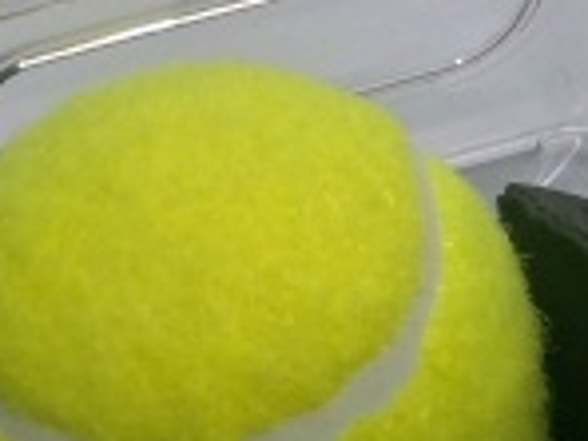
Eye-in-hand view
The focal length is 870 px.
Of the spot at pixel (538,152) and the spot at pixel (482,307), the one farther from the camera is the spot at pixel (538,152).
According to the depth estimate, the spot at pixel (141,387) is 0.07 m from the camera.
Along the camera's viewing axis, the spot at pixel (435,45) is 0.20 m out.
